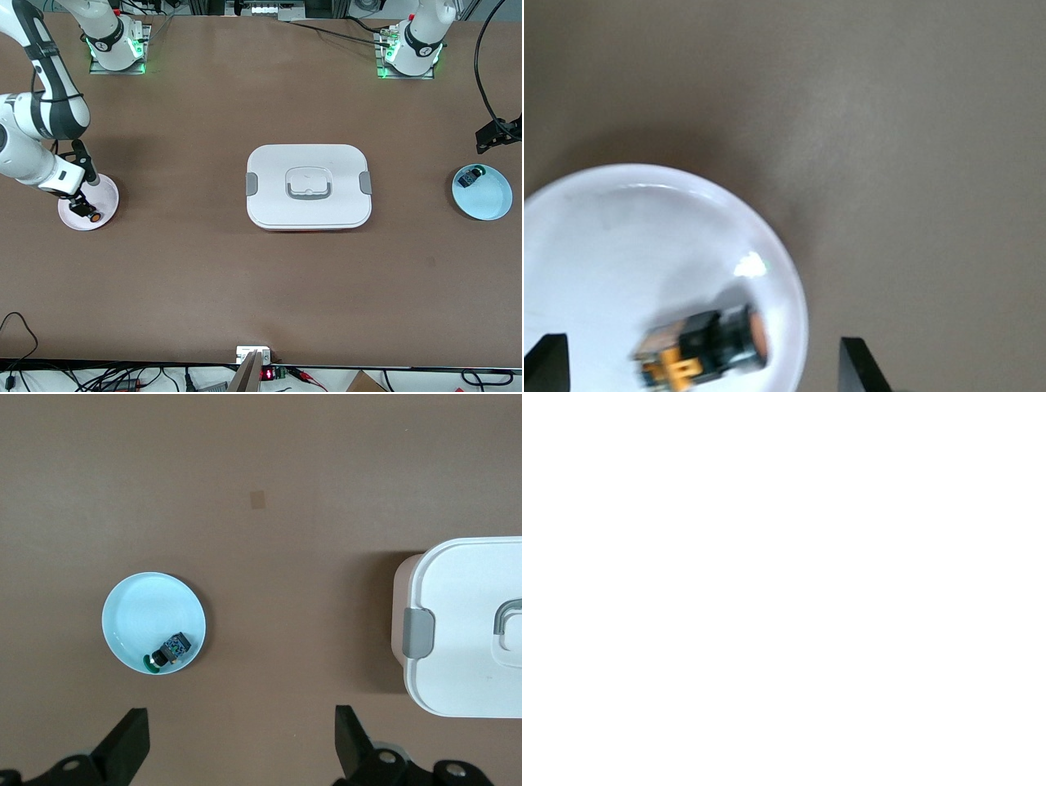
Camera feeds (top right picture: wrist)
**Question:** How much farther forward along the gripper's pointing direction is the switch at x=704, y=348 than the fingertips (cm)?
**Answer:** 6.8 cm in the pointing direction.

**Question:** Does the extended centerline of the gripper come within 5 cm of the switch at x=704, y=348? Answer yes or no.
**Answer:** yes

